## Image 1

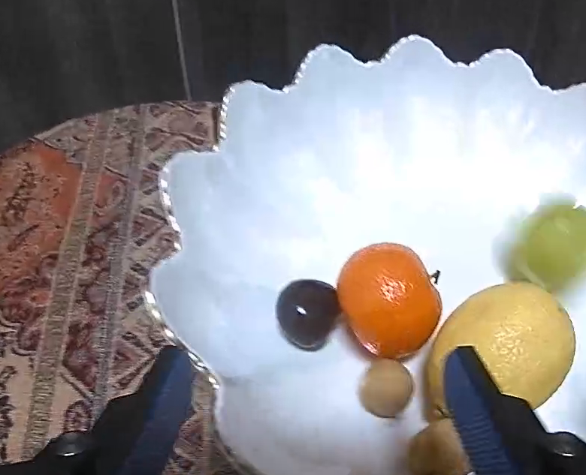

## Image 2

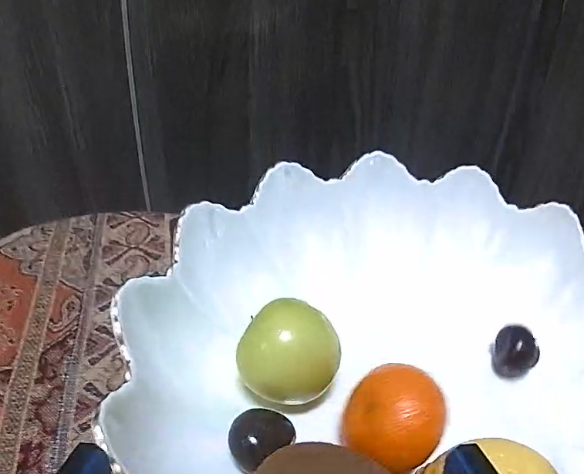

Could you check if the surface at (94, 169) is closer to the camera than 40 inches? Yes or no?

yes

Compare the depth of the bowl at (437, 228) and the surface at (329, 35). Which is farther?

surface at (329, 35)

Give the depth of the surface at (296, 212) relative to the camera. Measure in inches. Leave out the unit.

10.6

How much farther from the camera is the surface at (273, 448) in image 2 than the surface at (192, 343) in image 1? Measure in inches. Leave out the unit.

1.1

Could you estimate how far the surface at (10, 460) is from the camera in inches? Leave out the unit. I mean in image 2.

7.2

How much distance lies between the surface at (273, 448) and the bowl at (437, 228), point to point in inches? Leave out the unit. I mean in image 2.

6.7

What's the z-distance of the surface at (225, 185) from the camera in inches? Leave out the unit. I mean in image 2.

19.4

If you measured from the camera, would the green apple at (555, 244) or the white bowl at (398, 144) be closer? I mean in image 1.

green apple

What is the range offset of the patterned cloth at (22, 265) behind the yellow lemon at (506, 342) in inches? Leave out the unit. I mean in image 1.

3.5

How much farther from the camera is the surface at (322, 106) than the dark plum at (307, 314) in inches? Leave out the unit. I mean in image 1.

2.6

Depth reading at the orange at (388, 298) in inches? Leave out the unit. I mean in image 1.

6.7

